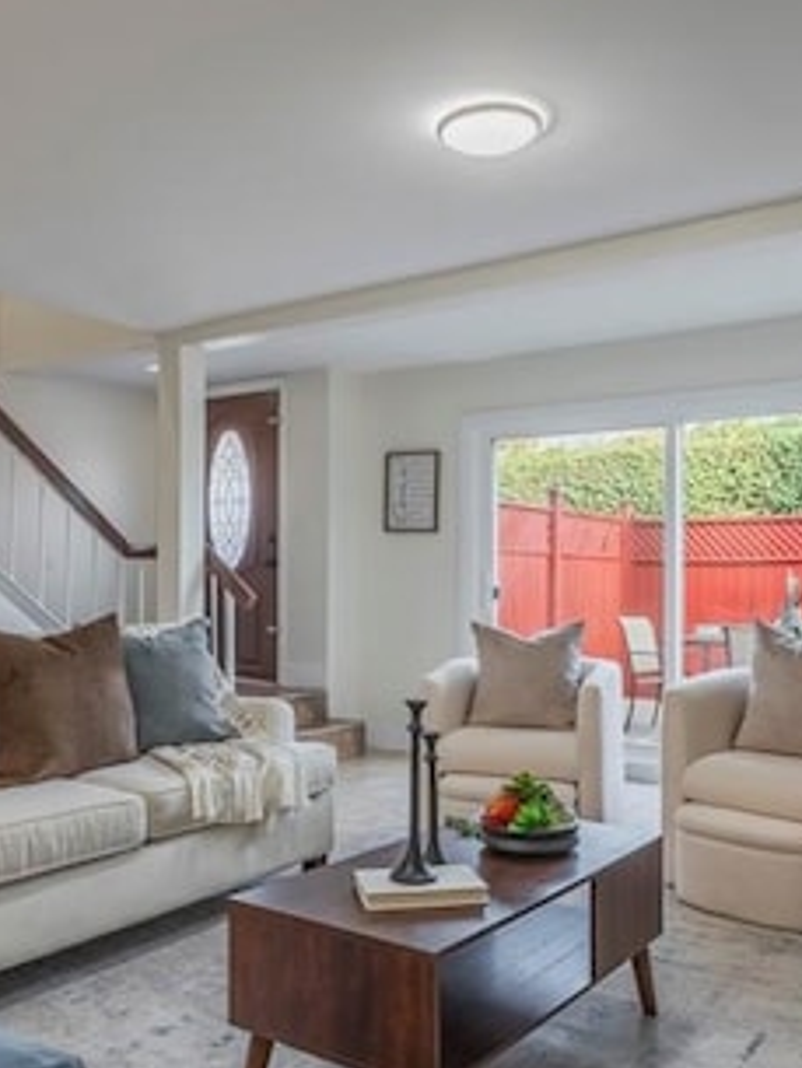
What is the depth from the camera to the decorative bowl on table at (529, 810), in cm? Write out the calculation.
Opposite edges: (479, 820), (578, 820)
Actual span across the view ~ 23.1 cm
Span in pixels = 578 - 479 = 99 px
Focal length ~ 1040 px
Depth = focal length * actual span / span in pixels = 1040 * 23.1 / 99 = 242.7 cm
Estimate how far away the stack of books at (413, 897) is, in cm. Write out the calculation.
Opposite edges: (355, 893), (487, 885)
Actual span across the view ~ 26.6 cm
Span in pixels = sqrt((487 - 355)**2 + (893 - 885)**2) = 132 px
Depth = focal length * actual span / span in pixels = 1040 * 26.6 / 132 = 209.6 cm
